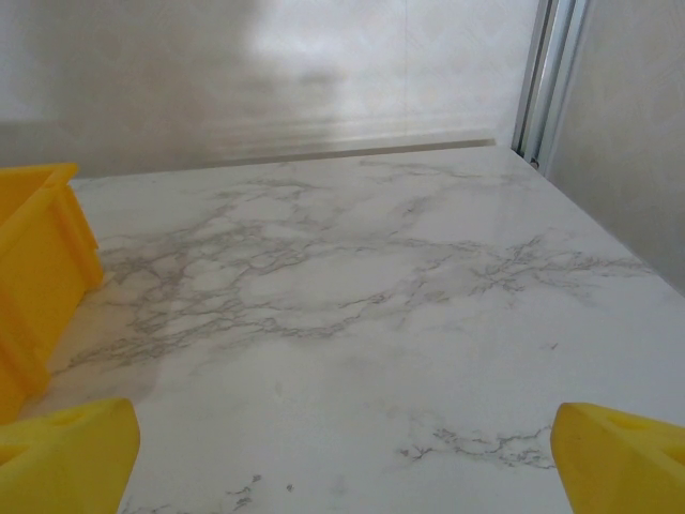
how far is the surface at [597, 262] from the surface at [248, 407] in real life 0.257 metres
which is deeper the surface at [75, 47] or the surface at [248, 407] The surface at [75, 47]
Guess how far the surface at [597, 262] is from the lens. 0.300 metres
